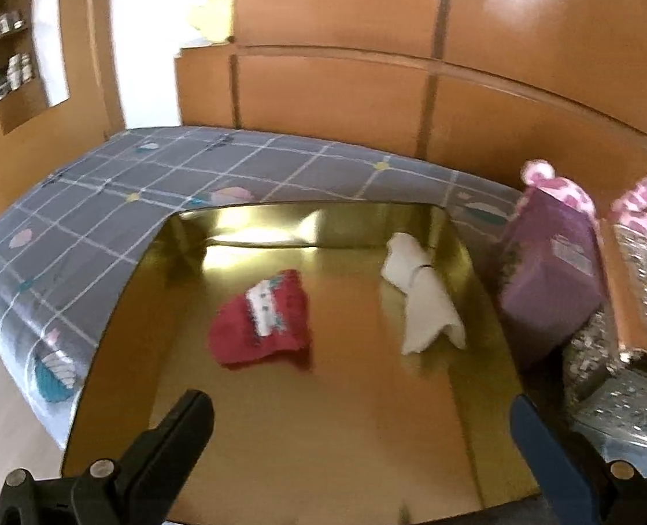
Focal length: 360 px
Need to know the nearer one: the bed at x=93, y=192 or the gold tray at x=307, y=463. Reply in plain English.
That's the gold tray.
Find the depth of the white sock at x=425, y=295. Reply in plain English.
Looks like 10.3 inches.
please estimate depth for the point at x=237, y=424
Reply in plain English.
Roughly 8.8 inches from the viewpoint.
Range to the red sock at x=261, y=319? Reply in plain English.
Maybe 9.9 inches.
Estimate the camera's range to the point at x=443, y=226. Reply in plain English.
It's 12.9 inches away.
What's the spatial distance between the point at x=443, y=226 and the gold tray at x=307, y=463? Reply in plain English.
Just about 9.5 inches.
